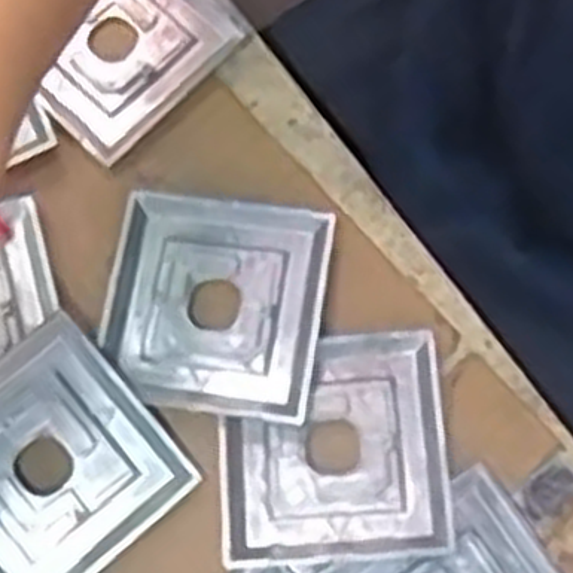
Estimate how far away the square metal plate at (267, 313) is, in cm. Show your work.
Opposite edges: (107, 289), (321, 321)
Real size ≈ 9.0 cm
Size in the image = sqrt((321 - 107)^2 + (321 - 289)^2) = 216 px
Focal length ≈ 1140 px
Distance from the camera = focal length * real size / size in the image = 1140 * 9.0 / 216 = 47.5 cm
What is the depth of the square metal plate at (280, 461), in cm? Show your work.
Opposite edges: (339, 335), (339, 561)
Real size ≈ 9.2 cm
Size in the image = 561 - 335 = 226 px
Distance from the camera = focal length * real size / size in the image = 1140 * 9.2 / 226 = 46.4 cm
